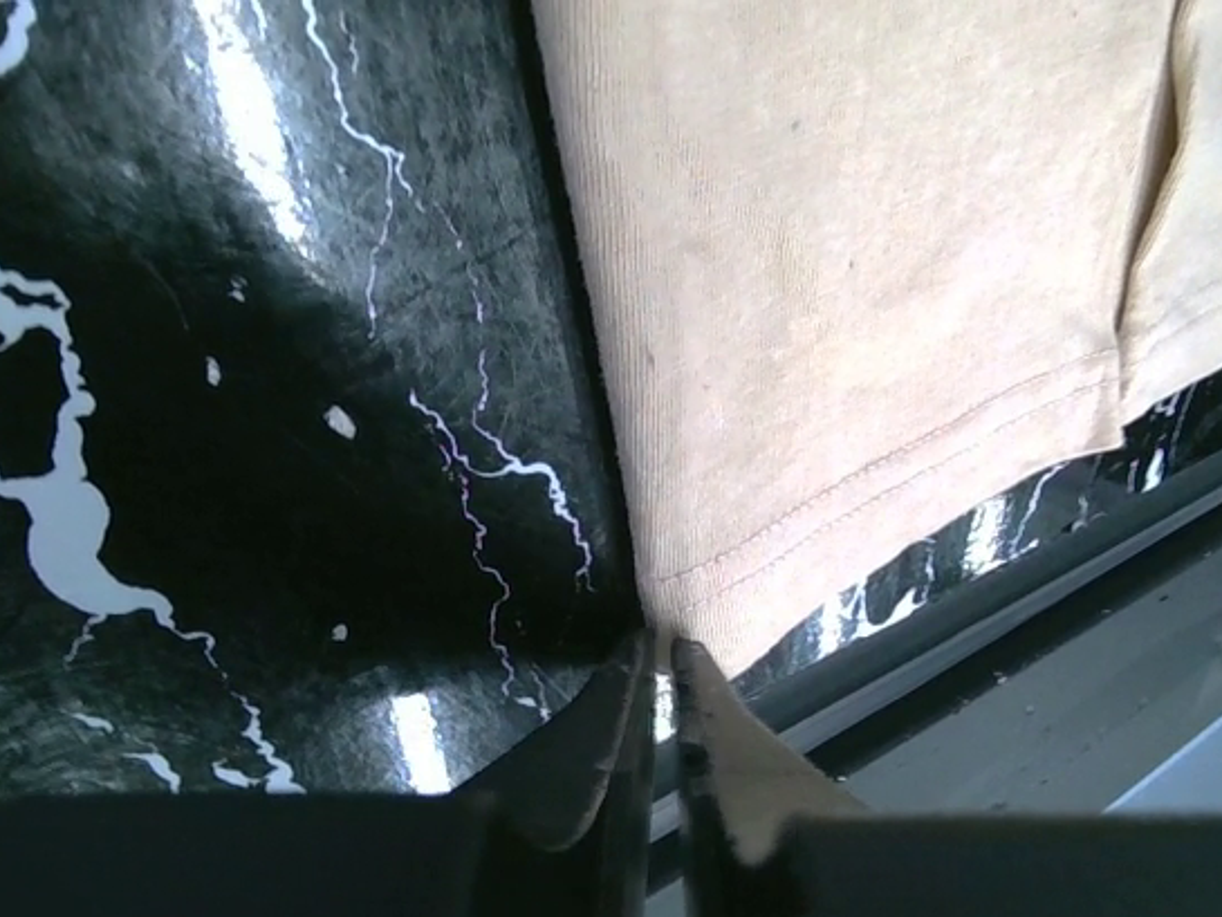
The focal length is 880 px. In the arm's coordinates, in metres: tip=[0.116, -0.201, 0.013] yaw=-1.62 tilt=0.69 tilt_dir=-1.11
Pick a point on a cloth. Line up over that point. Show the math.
Cloth: pixel (882, 285)
Where the gripper would land: (662, 659)
Error right in the picture ~ 0.042 m
Error up in the picture ~ 0.057 m
Picture right, in the arm's axes = (cos(yaw), sin(yaw)) = (cos(-1.62), sin(-1.62)) = (-0.049, -0.999)
Picture up, in the arm's axes = (-sin(yaw), cos(yaw)) = (0.999, -0.049)
Move = error right * picture right + error up * picture up = 0.042 * (-0.049, -0.999) + 0.057 * (0.999, -0.049) = (0.055, -0.045) m
Goal = tip + move = (0.116, -0.201) + (0.055, -0.045) = (0.171, -0.246) m
Length of the move = sqrt(0.055**2 + (-0.045)**2) = 0.071 m
Already lined up (within 0.02 m)? 0.071 >= 0.02, so no
